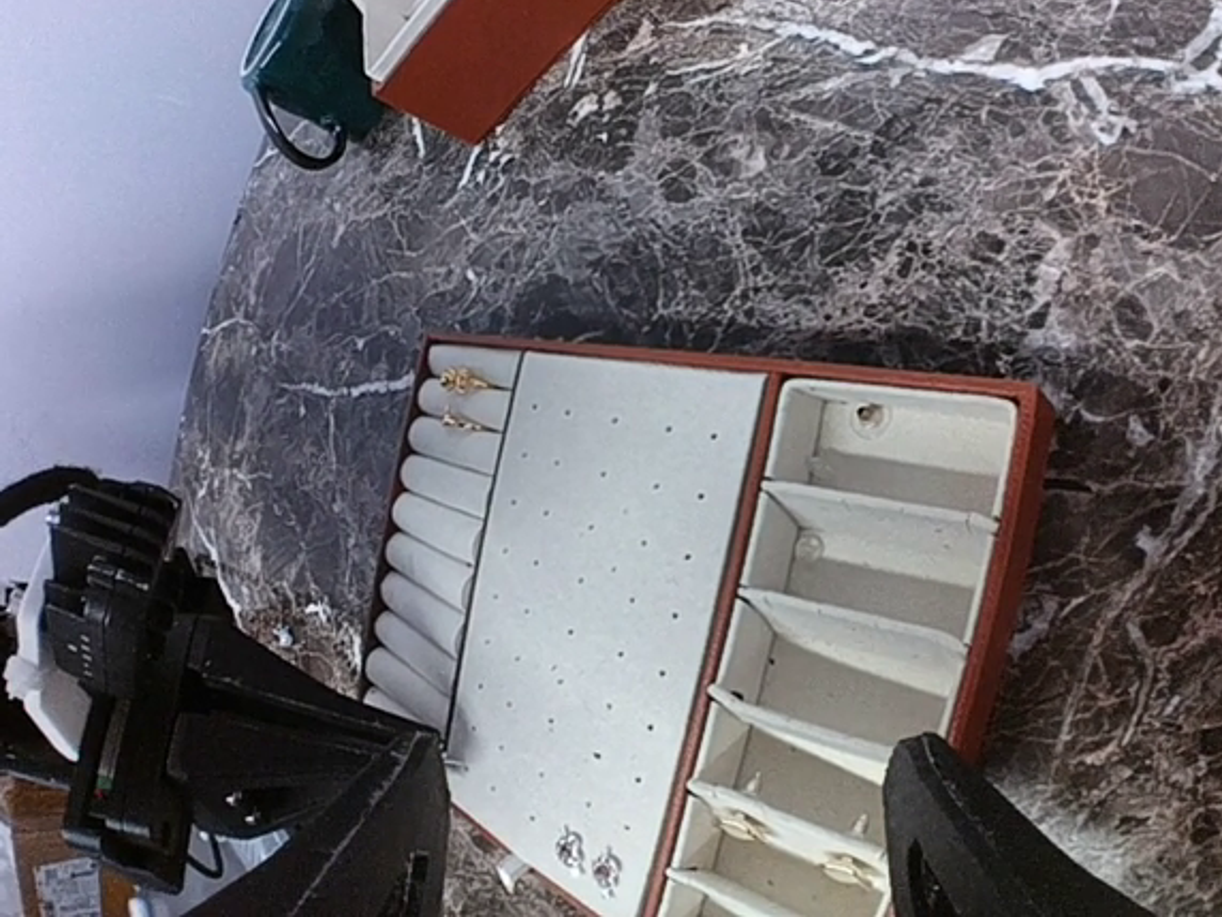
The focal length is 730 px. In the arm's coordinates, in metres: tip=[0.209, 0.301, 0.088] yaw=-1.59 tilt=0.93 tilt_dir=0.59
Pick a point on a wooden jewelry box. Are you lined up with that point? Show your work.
Wooden jewelry box: at (680, 584)
Where the gripper would land if it went straight down: (875, 707)
Gap right in the picture ≈ -0.041 m
Gap up in the picture ≈ 0.030 m
Picture right, in the arm's axes = (cos(yaw), sin(yaw)) = (cos(-1.59), sin(-1.59)) = (-0.019, -1.000)
Picture up, in the arm's axes = (-sin(yaw), cos(yaw)) = (1.000, -0.019)
Move = gap right · picture right + gap up · picture up = -0.041 · (-0.019, -1.000) + 0.030 · (1.000, -0.019) = (0.031, 0.040) m
Goal = tip + move = (0.209, 0.301) + (0.031, 0.040) = (0.240, 0.341) m
Length of the move = √(0.031² + 0.040²) = 0.051 m
Lined up (within 0.02 m)? 0.051 ≥ 0.02, so no
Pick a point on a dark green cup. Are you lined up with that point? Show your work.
Dark green cup: at (306, 56)
Where the gripper would land if it went straight down: (875, 707)
Gap right in the picture ≈ -0.272 m
Gap up in the picture ≈ 0.312 m
Picture right, in the arm's axes = (cos(yaw), sin(yaw)) = (cos(-1.59), sin(-1.59)) = (-0.019, -1.000)
Picture up, in the arm's axes = (-sin(yaw), cos(yaw)) = (1.000, -0.019)
Move = gap right · picture right + gap up · picture up = -0.272 · (-0.019, -1.000) + 0.312 · (1.000, -0.019) = (0.317, 0.266) m
Goal = tip + move = (0.209, 0.301) + (0.317, 0.266) = (0.526, 0.567) m
Length of the move = √(0.317² + 0.266²) = 0.414 m
Lined up (within 0.02 m)? 0.414 ≥ 0.02, so no
